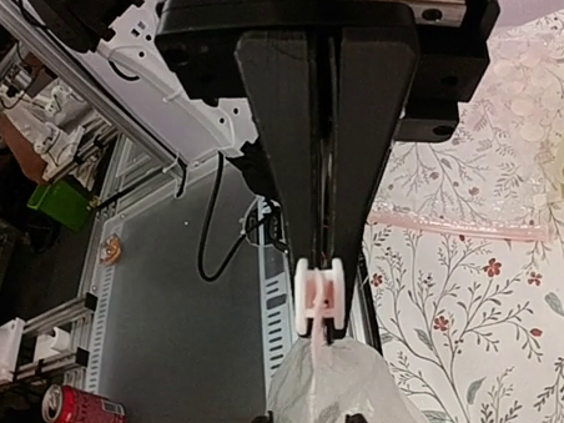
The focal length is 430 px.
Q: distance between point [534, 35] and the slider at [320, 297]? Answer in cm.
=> 61.1 centimeters.
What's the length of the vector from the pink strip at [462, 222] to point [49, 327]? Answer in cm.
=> 81.4 centimeters.
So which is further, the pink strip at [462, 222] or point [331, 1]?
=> The pink strip at [462, 222].
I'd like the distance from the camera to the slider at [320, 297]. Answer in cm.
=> 9.4 centimeters.
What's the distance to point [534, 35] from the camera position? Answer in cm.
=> 50.6 centimeters.
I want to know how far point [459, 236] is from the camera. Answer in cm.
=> 43.1 centimeters.
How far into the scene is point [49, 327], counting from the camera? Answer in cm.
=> 79.2 centimeters.
